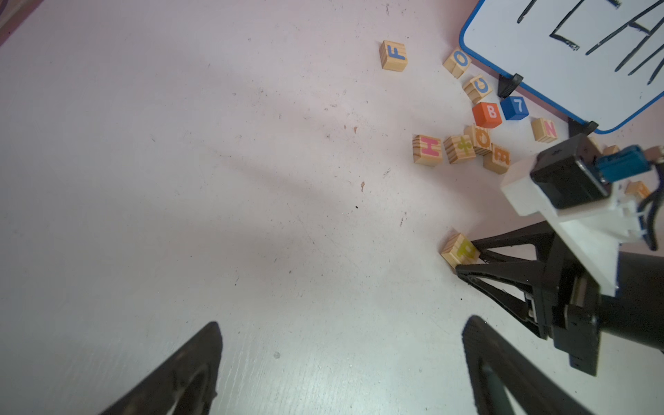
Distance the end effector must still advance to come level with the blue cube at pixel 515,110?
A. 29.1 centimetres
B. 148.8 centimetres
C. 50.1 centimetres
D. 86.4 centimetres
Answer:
A.
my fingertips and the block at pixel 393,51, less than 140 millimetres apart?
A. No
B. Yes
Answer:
A.
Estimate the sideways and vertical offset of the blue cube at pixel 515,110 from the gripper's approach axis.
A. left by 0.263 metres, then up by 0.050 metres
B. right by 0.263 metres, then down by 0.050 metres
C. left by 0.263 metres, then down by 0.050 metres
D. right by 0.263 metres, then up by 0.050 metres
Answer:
D.
